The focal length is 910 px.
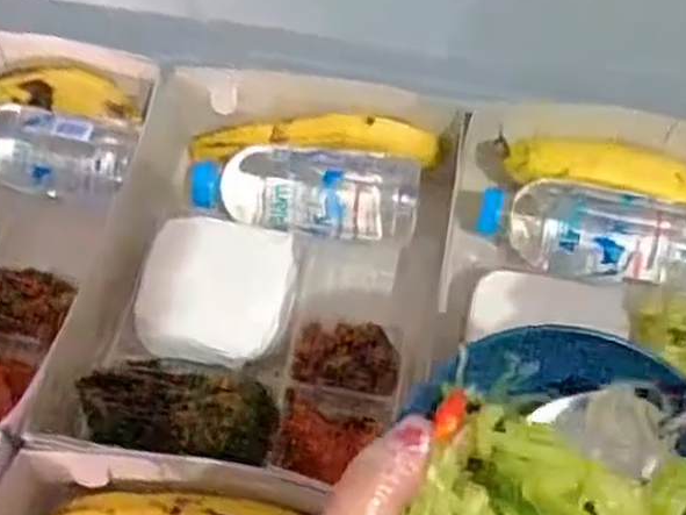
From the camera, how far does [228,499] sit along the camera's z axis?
0.475 m

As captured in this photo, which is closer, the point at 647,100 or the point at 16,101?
the point at 16,101

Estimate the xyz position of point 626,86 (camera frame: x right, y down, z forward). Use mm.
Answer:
(248, -150, 803)

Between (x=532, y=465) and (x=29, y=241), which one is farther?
(x=29, y=241)

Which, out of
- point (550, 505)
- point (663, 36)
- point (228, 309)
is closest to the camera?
point (550, 505)

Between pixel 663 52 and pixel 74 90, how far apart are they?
0.485 metres

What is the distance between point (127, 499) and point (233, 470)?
0.058 metres

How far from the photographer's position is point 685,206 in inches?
22.89

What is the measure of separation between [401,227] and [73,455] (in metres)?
0.254

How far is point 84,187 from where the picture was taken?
0.633 meters

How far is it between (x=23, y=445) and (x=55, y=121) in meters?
0.232

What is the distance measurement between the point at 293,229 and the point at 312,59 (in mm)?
286

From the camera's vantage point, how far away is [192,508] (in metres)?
0.475

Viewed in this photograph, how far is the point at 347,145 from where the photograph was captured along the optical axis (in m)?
0.613

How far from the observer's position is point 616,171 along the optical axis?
59.2 cm

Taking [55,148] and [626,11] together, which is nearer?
[55,148]

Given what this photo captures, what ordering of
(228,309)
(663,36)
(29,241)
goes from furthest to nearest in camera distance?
(663,36) > (29,241) > (228,309)

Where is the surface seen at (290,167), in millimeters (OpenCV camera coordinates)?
(-34, -58, 594)

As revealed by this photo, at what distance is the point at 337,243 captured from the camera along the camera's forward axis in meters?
0.606

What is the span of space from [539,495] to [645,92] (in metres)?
0.566

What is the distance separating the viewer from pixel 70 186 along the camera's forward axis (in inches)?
25.09

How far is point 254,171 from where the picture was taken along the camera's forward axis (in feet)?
1.974

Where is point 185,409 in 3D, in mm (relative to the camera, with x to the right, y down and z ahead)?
(-82, 79, 477)
